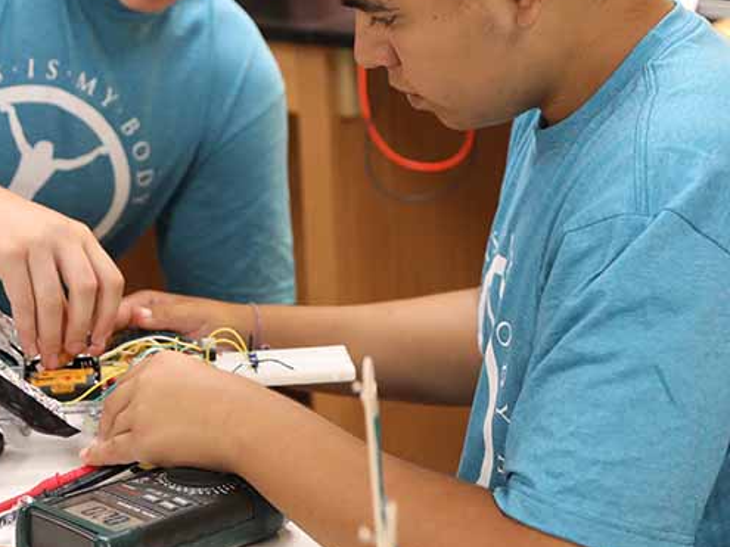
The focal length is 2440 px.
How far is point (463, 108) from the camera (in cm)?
159.3
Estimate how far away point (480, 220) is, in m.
2.84
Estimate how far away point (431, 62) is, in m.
1.58
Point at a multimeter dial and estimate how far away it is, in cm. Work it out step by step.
Location: (198, 481)
Endpoints: (158, 478), (236, 485)
Apparent size = sqrt((236 - 158)^2 + (485 - 478)^2) = 78 px
Physical size ≈ 5.1 cm
Distance = focal length * physical size / apparent size = 2440 * 5.1 / 78 = 159.5 cm
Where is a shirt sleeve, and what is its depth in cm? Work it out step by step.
Location: (235, 185)
Endpoints: (223, 297), (249, 22)
Apparent size = sqrt((249 - 223)^2 + (297 - 22)^2) = 276 px
Physical size ≈ 24.3 cm
Distance = focal length * physical size / apparent size = 2440 * 24.3 / 276 = 214.8 cm
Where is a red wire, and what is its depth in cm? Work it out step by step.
Location: (398, 157)
Endpoints: (359, 102), (452, 168)
Apparent size = sqrt((452 - 359)^2 + (168 - 102)^2) = 114 px
Physical size ≈ 13.0 cm
Distance = focal length * physical size / apparent size = 2440 * 13.0 / 114 = 278.2 cm
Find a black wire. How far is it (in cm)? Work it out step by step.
Location: (412, 195)
Endpoints: (365, 171), (457, 186)
Apparent size = sqrt((457 - 365)^2 + (186 - 171)^2) = 93 px
Physical size ≈ 10.9 cm
Distance = focal length * physical size / apparent size = 2440 * 10.9 / 93 = 286.0 cm
